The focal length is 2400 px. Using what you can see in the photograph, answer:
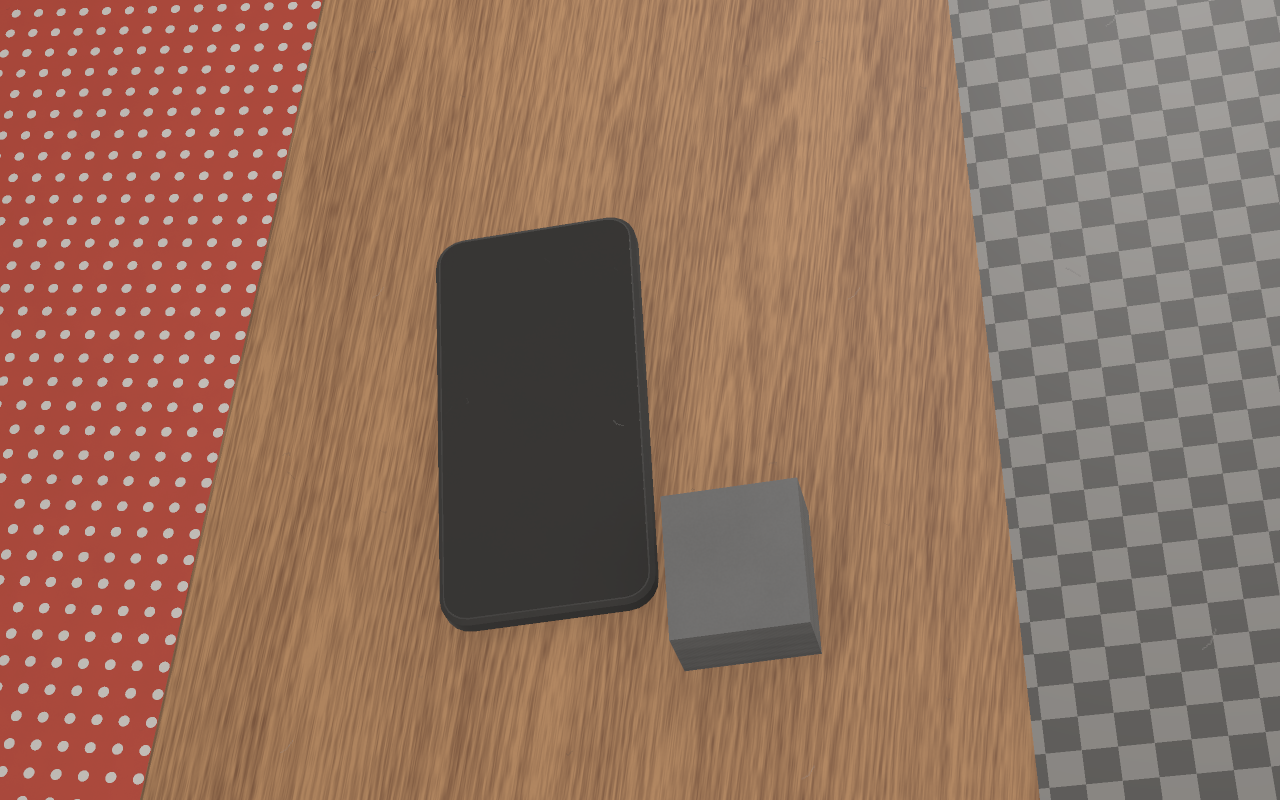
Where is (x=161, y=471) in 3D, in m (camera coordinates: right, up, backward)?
(-0.313, -0.047, -1.571)

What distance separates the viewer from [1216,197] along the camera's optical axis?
0.791 metres

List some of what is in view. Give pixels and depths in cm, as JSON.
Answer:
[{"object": "phone", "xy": [543, 427], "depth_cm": 79.5}]

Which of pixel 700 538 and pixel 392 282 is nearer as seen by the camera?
pixel 700 538

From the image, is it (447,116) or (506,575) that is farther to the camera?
(447,116)

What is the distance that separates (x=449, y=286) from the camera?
0.830 m

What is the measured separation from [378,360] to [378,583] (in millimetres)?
85

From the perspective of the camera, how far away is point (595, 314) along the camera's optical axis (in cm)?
81.2

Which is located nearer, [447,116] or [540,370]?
[540,370]

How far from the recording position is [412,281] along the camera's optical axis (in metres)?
0.844

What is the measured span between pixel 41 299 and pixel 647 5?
885 mm

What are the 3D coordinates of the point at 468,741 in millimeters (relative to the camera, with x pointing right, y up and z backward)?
(-54, -108, -755)

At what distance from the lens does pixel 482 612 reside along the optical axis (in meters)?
0.767

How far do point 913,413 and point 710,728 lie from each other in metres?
0.124

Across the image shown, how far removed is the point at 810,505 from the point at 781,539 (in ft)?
0.114

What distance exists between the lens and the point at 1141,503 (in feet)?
2.441

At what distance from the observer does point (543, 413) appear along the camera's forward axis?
2.617 feet

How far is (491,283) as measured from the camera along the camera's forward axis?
0.827 metres
